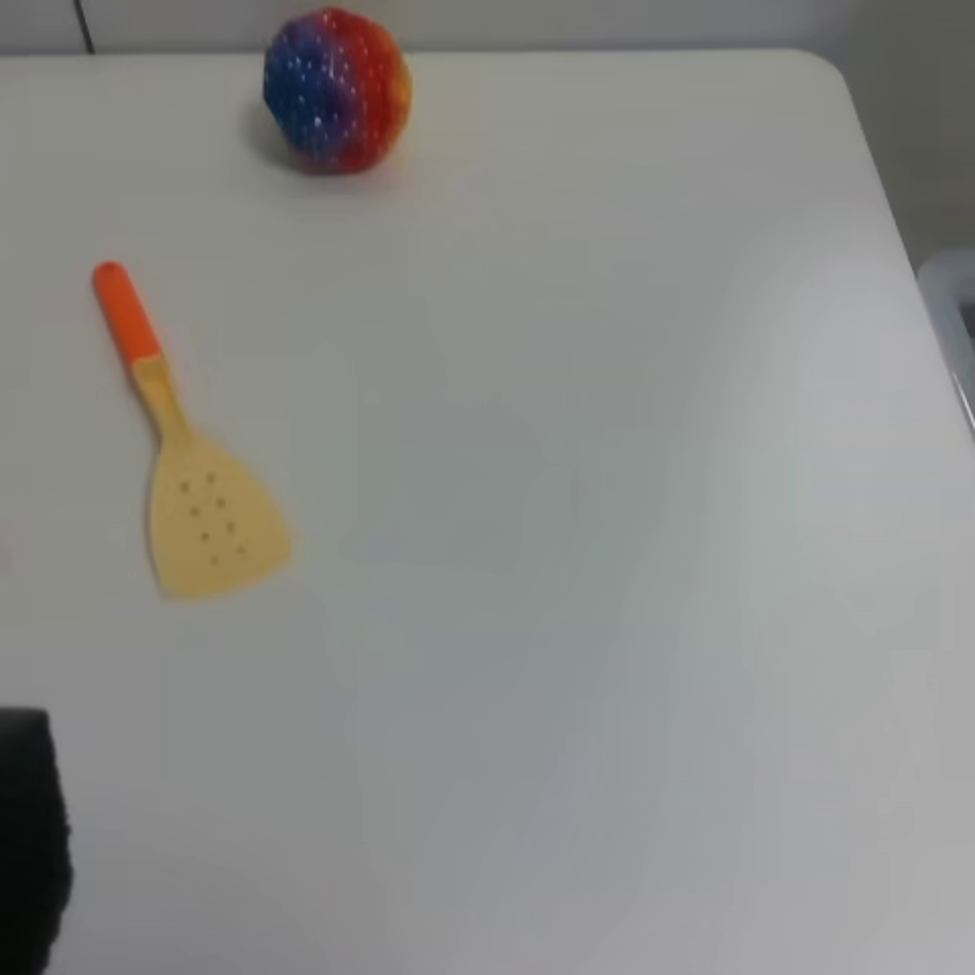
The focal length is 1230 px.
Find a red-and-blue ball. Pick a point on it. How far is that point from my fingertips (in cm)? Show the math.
Where the fingertips would meet: at (580, 797), depth ~ 12.0 cm
Red-and-blue ball: at (336, 82), depth ~ 53.3 cm
Ahead = object depth - fingertip depth = 53.3 - 12.0 = 41.3 cm
Right of the fingertips ~ -9.6 cm
Down from the fingertips ~ -20.4 cm
Straight-line distance = sqrt(ahead**2 + right**2 + down**2) = sqrt(41.3**2 + (-9.6)**2 + (-20.4)**2) = 47.1 cm
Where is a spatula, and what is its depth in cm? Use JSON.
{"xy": [218, 533], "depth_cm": 47.0}
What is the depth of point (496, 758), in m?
0.426
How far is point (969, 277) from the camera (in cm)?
58.4
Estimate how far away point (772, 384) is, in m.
0.535
